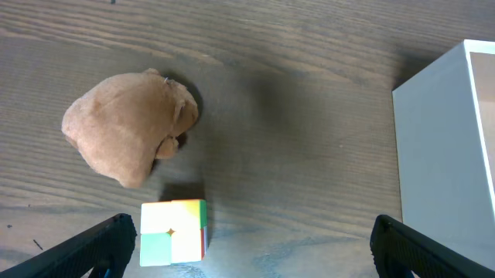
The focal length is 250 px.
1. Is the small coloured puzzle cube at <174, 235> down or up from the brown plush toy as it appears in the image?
Down
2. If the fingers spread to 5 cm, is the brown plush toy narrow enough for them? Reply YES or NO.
NO
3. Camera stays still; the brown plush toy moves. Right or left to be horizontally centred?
Right
